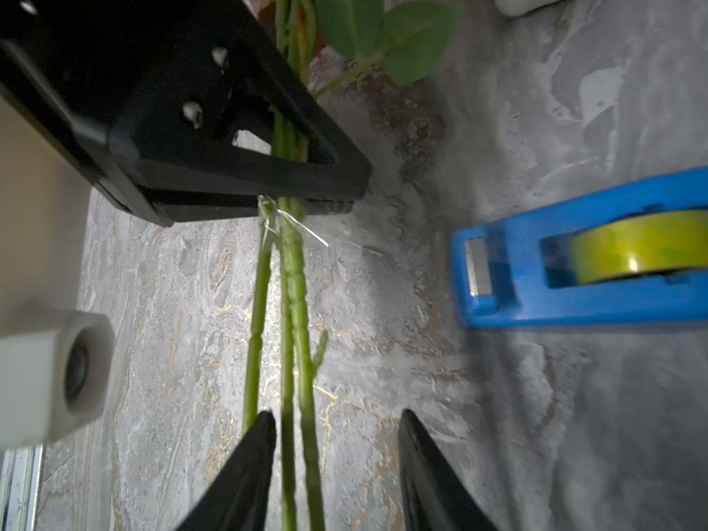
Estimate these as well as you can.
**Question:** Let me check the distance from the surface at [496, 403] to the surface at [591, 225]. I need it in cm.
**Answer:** 9.4cm

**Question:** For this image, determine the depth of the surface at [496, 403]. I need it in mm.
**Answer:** 164mm

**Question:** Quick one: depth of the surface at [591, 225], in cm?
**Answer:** 13.6cm

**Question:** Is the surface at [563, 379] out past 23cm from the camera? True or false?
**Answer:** false

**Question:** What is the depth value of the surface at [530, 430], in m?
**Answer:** 0.158m

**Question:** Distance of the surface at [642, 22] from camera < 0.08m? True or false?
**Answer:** false

